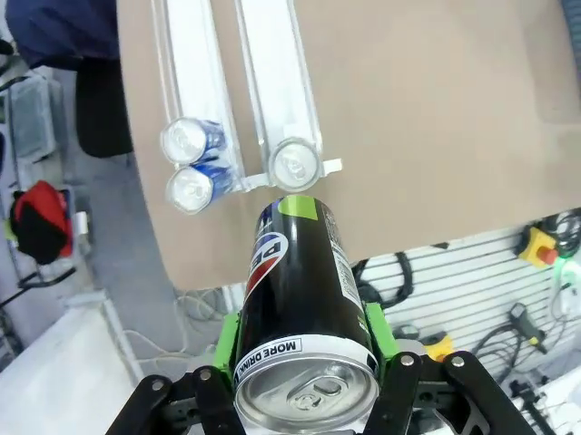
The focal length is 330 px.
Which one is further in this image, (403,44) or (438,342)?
(438,342)

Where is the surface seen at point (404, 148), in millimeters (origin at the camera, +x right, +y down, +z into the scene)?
(173, -114, 475)

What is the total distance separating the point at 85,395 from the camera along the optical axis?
3.931ft

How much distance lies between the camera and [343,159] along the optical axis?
48.1cm

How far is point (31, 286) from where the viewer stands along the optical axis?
134.7 cm

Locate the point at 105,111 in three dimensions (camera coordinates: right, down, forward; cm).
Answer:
(-61.9, -37.5, 93.9)

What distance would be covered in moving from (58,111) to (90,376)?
1.318m

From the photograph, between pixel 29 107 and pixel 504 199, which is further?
pixel 29 107

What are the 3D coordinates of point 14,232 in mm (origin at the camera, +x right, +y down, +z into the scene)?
(-1307, 44, 1170)

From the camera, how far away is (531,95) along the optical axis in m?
0.444

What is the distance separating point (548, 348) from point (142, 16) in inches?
50.37

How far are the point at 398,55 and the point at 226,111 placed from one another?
0.893 feet

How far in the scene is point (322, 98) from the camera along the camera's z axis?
458mm

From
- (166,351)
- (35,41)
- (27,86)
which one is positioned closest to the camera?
(35,41)

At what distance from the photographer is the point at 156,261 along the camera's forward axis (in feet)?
4.819

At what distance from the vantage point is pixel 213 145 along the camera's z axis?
1.204 ft

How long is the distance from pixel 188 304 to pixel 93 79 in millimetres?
1093

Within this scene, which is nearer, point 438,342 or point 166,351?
point 438,342

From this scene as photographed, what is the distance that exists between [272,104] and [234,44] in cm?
11.1

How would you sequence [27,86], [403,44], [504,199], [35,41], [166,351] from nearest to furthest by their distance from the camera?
[403,44] → [504,199] → [35,41] → [27,86] → [166,351]

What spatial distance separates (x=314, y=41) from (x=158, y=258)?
129.7 cm

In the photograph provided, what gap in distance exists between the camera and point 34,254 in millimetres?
1202

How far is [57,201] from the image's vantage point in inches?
47.51
